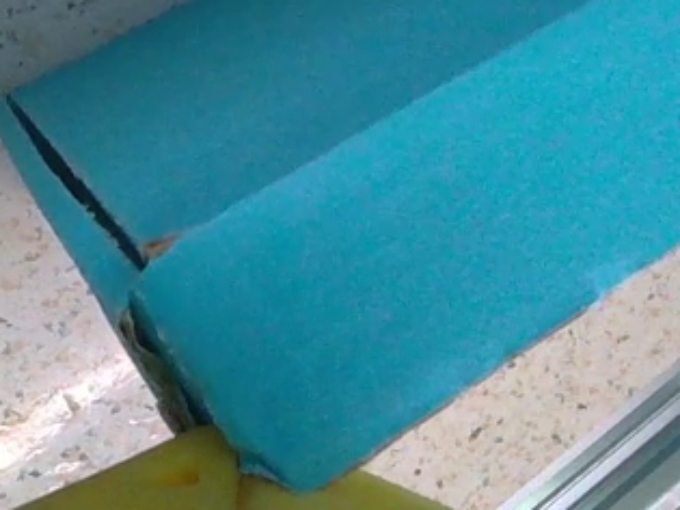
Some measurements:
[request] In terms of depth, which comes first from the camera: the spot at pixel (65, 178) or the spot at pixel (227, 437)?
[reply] Of the spot at pixel (65, 178) and the spot at pixel (227, 437), the one in front from the camera's view is the spot at pixel (227, 437).
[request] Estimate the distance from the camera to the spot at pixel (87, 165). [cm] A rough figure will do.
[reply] The distance between the lens and the spot at pixel (87, 165) is 13 cm.
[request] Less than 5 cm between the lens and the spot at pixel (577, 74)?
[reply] no
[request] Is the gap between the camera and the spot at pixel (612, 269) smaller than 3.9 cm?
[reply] no
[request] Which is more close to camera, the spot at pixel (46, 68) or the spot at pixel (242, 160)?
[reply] Between the spot at pixel (242, 160) and the spot at pixel (46, 68), the nearer to the camera turns out to be the spot at pixel (242, 160).
